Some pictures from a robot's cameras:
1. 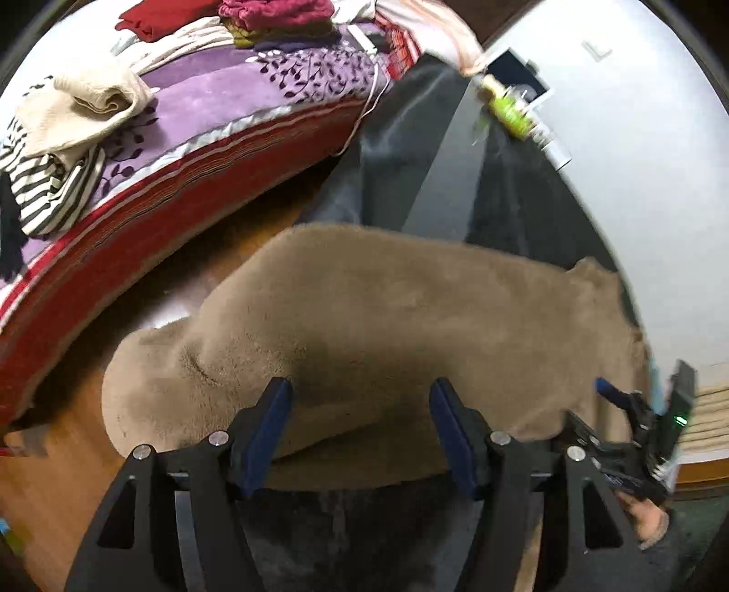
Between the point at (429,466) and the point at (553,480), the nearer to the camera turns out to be the point at (553,480).
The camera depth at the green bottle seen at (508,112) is 267 millimetres.
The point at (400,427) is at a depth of 113 millimetres.
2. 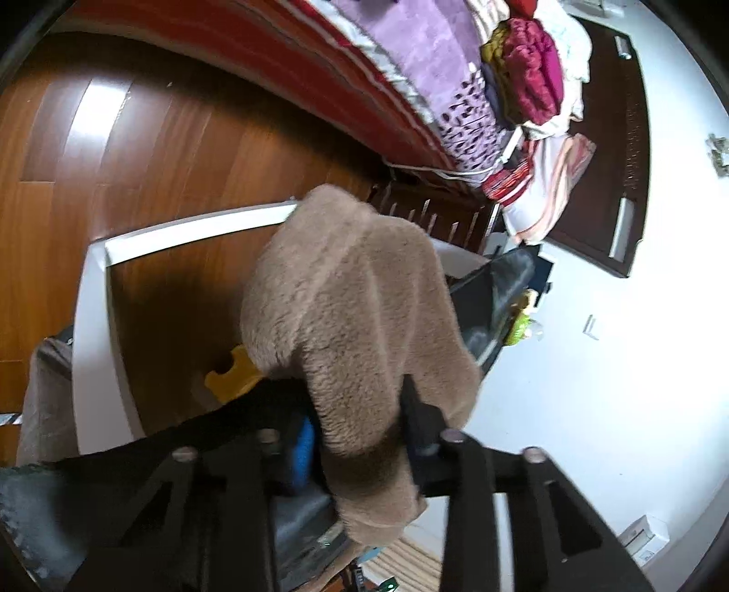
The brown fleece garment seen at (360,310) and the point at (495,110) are 726 millimetres apart.
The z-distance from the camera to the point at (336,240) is 106 millimetres.
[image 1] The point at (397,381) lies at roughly 114 millimetres from the camera.
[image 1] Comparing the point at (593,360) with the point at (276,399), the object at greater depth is the point at (593,360).
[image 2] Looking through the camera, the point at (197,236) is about 676 millimetres away.
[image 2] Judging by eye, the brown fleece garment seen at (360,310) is 102 millimetres from the camera.
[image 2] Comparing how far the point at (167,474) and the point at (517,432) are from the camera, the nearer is the point at (167,474).
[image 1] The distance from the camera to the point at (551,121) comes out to 681 millimetres.
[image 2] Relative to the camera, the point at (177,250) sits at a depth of 658 millimetres.
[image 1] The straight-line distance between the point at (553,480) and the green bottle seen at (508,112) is 411 millimetres.
